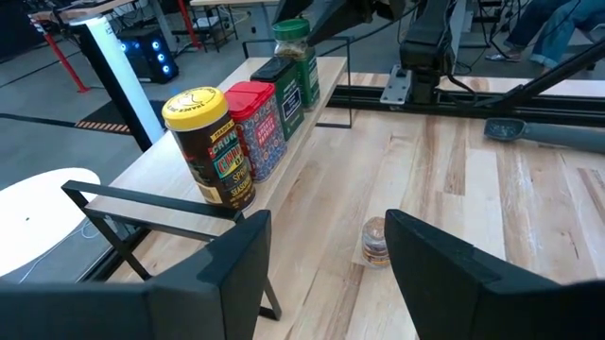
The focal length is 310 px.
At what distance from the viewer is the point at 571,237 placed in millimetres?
382

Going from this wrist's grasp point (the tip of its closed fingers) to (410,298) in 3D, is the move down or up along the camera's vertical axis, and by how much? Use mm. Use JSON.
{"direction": "down", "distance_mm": 17}

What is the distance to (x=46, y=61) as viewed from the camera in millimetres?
4388

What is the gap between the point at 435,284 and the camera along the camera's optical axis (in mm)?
75

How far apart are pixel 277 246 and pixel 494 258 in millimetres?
383

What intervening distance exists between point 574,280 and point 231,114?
16.30 inches

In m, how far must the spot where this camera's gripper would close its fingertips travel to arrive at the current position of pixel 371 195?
0.387

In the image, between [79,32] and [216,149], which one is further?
[79,32]

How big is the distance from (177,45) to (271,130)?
420.5cm

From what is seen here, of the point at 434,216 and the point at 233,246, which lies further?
the point at 434,216

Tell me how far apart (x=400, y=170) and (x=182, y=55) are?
4.203 metres

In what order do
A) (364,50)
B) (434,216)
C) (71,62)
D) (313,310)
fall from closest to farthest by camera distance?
1. (313,310)
2. (434,216)
3. (364,50)
4. (71,62)

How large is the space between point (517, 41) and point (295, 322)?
291.9cm

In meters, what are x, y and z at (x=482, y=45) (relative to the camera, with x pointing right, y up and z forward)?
(1.598, 1.141, 2.725)

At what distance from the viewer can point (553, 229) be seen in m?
0.394

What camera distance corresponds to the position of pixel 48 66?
14.257ft

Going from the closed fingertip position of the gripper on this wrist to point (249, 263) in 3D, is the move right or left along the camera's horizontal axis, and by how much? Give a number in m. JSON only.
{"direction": "left", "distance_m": 0.024}

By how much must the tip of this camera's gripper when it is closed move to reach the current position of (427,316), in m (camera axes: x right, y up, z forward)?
(0.022, -0.019, -0.030)

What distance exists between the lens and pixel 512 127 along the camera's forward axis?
1.730 feet

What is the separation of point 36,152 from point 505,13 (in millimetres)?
4458

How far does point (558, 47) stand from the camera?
2049 millimetres

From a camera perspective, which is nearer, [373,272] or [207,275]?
[207,275]

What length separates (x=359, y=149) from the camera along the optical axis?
0.578m

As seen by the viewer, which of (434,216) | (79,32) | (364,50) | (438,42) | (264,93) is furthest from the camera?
(364,50)

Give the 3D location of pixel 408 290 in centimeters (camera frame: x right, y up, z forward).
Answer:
(3.0, -3.4, 8.9)

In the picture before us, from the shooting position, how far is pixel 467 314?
6.3cm

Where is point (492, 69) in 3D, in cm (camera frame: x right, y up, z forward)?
(148.9, 81.8, 239.8)
